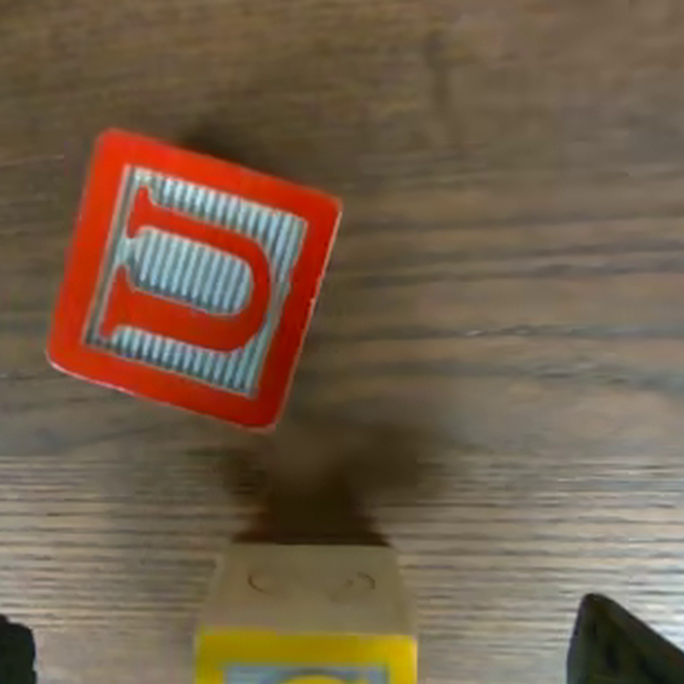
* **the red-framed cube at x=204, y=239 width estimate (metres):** 0.031
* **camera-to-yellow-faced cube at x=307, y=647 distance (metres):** 0.095
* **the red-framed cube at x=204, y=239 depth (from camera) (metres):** 0.087
